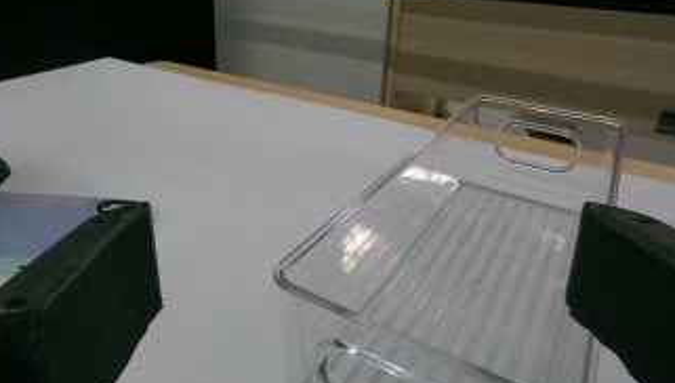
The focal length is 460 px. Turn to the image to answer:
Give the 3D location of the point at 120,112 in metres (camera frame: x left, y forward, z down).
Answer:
(0.236, 0.487, -0.086)

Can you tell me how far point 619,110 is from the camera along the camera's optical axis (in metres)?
1.305

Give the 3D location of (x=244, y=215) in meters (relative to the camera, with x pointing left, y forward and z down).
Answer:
(0.065, 0.320, 0.017)

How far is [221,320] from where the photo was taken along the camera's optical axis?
23.2cm

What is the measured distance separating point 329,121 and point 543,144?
232 mm

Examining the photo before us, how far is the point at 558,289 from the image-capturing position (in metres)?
0.263

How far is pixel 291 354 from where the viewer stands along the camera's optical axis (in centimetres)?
16.8

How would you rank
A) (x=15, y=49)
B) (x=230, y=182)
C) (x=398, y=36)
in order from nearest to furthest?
(x=230, y=182) < (x=15, y=49) < (x=398, y=36)

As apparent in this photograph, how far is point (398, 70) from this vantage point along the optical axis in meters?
1.588

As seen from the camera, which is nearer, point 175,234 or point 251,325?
point 251,325

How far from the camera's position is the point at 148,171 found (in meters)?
0.370

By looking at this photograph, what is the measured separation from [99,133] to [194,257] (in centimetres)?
23.6

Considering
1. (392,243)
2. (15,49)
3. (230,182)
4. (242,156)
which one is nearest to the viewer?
(392,243)

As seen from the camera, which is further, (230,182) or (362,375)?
(230,182)

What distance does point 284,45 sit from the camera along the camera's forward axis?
1.727 metres

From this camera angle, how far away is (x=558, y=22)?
4.214ft

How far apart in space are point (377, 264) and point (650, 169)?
1.166ft

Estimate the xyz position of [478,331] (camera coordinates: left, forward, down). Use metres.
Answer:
(-0.071, 0.232, 0.070)

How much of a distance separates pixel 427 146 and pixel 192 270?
0.155m

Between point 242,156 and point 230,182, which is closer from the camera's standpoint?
point 230,182

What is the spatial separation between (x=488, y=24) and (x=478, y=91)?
20.7 cm

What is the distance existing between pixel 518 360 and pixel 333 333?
0.115 metres

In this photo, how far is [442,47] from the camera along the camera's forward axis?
1.478 metres
